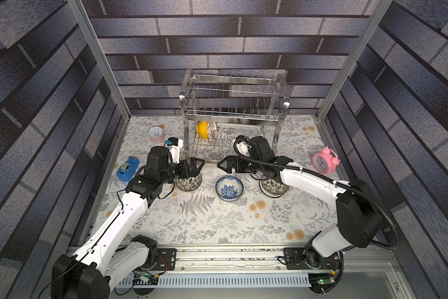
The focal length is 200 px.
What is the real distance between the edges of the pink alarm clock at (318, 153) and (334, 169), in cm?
9.8
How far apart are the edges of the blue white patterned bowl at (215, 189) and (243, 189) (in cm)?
12.0
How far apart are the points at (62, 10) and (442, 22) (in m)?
1.243
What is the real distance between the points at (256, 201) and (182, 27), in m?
0.832
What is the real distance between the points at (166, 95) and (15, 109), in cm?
68.1
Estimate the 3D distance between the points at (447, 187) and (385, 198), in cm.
23.4
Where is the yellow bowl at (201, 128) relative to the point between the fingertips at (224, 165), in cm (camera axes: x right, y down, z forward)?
-10.6, -16.4, 17.7
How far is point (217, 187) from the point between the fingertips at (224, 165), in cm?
10.8
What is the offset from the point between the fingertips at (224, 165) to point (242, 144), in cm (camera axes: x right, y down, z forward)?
6.9, -9.3, -5.6
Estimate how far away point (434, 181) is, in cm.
62.0
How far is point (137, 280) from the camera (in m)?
0.733
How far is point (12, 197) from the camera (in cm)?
55.7
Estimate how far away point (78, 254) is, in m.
0.412
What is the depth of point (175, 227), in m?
0.833
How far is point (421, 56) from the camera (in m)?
0.654
